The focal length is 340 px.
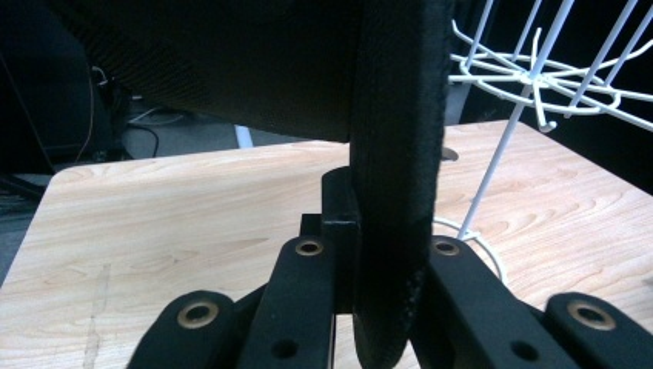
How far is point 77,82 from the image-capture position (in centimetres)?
113.2

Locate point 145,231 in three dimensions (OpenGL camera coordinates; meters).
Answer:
(-0.193, -0.050, -0.355)

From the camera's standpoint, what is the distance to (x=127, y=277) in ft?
1.008

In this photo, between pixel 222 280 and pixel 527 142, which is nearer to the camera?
pixel 222 280

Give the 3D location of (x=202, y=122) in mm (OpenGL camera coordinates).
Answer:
(-658, 333, -1769)

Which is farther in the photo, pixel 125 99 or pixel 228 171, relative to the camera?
pixel 125 99

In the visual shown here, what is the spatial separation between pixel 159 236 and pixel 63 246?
8.8cm

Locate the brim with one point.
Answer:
(396, 154)

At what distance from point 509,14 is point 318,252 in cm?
165.6

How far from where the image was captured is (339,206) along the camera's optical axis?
0.089 m

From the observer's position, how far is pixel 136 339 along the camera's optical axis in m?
0.263

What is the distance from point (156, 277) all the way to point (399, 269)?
0.310m

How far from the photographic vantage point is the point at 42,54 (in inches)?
41.65

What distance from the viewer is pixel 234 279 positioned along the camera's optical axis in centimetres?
31.7

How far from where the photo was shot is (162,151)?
1511 millimetres

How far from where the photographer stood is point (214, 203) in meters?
0.399

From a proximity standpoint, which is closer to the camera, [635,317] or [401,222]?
[401,222]

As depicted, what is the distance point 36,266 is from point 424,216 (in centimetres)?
38.7
